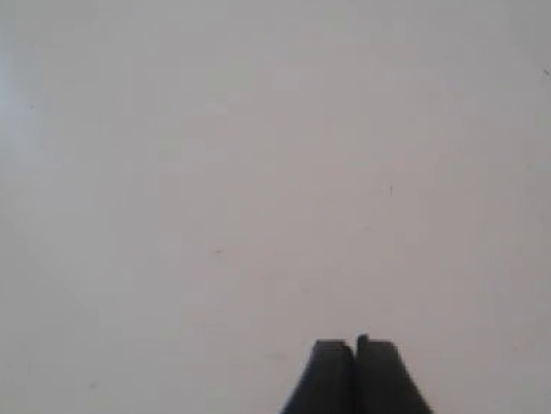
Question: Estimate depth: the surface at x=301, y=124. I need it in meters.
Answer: 0.399 m

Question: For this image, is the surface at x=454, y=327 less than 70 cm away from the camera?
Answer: Yes

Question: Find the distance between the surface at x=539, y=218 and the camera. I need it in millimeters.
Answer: 310 mm

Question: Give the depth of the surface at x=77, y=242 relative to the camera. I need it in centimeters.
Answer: 35.8 cm

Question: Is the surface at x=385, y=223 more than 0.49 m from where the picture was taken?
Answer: No

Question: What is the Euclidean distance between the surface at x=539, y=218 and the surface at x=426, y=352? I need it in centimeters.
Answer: 8.7 cm

